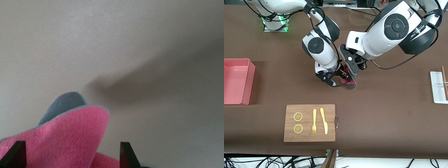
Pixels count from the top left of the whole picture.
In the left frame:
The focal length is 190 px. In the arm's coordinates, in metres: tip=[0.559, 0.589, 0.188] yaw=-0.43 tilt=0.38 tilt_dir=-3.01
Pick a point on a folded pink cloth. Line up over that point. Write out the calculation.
Folded pink cloth: at (61, 152)
Where the gripper would land: (74, 148)
Error right in the image ≈ -0.003 m
Error up in the image ≈ 0.010 m, ignoring height (the point only appears below the landing spot because of the viewpoint)
Image right, in the arm's axes = (cos(yaw), sin(yaw)) = (cos(-0.43), sin(-0.43)) = (0.909, -0.417)
Image up, in the arm's axes = (-sin(yaw), cos(yaw)) = (0.417, 0.909)
Move = error right * image right + error up * image up = -0.003 * (0.909, -0.417) + 0.010 * (0.417, 0.909) = (0.001, 0.010) m
Target = tip + move = (0.559, 0.589) + (0.001, 0.010) = (0.560, 0.599) m
Distance to move = sqrt(0.001^2 + 0.010^2) = 0.010 m
Lined up to begin with (within 0.02 m)? 0.010 < 0.02, so yes
